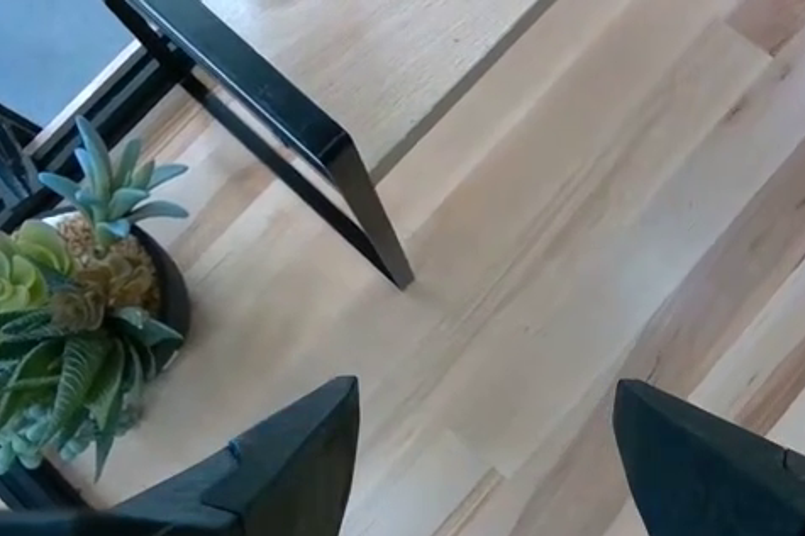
<question>Tell me the sideways distance I'd have to cover to line up with the plant at <111, 195>. A rough figure will do.</question>
<answer>I'd say 17 cm left.</answer>
<question>As seen by the hand camera, should the hand move up or down to line up on the plant at <111, 195>?</question>
<answer>Up, as the camera sees it.</answer>
